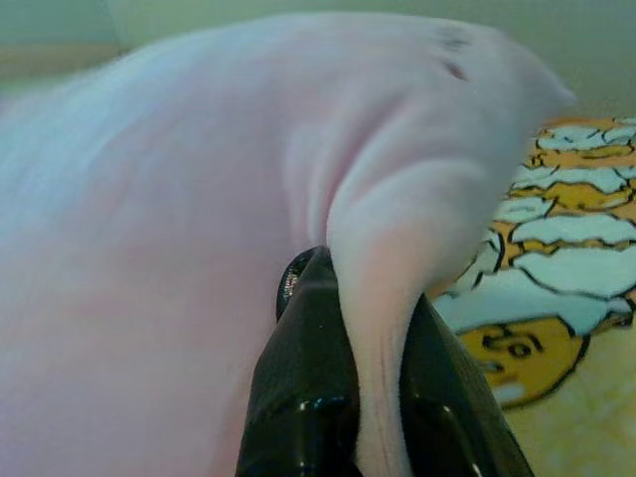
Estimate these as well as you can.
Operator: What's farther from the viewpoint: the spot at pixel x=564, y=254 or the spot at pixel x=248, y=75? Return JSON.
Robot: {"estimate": "spot at pixel x=564, y=254"}
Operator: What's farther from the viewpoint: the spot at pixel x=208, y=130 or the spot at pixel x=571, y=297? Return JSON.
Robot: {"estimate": "spot at pixel x=571, y=297"}
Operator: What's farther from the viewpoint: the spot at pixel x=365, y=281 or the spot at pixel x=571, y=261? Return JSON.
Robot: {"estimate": "spot at pixel x=571, y=261"}
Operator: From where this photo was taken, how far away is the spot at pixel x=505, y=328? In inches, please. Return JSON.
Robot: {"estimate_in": 14.2}
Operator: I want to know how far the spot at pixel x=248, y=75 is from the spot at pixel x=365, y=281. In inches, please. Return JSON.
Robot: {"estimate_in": 3.6}
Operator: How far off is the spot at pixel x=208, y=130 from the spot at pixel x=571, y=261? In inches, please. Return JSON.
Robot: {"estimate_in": 17.4}
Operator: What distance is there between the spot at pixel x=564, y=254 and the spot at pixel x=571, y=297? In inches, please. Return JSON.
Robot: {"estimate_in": 3.5}
